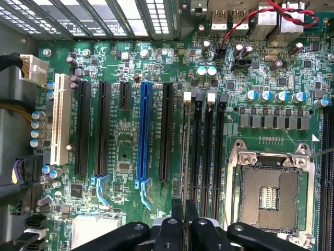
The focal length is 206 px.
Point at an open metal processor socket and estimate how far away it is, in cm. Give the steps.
Position in the image: (266, 191)
Edge pixels: (226, 189), (314, 194)
Apparent span = sqrt((314 - 226)^2 + (194 - 189)^2) = 88 px
Physical span: about 7.8 cm
Distance = focal length * physical span / apparent span = 206 * 7.8 / 88 = 18.3 cm
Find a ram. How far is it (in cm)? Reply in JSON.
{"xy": [183, 157], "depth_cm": 19.3}
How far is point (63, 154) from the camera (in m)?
0.20
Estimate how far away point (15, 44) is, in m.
0.19
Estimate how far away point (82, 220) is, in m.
0.19
